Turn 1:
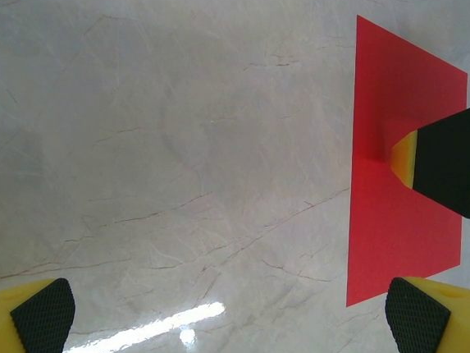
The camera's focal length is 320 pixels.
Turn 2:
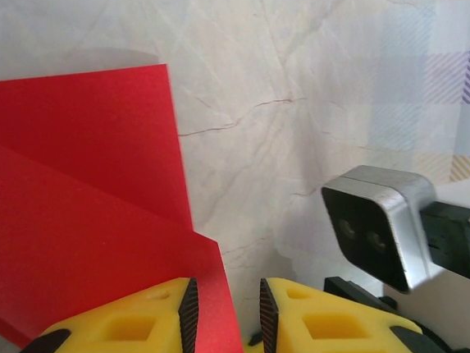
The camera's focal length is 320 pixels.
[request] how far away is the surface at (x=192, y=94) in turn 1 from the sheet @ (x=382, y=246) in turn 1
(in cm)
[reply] Best guess: 17.9cm.
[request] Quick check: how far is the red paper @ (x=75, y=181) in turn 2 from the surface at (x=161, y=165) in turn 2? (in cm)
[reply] 2.5cm
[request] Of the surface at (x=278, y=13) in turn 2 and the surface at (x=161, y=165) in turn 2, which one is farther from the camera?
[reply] The surface at (x=278, y=13) in turn 2 is farther.
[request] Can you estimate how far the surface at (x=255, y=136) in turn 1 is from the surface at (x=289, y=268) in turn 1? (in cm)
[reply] Roughly 7.5cm.
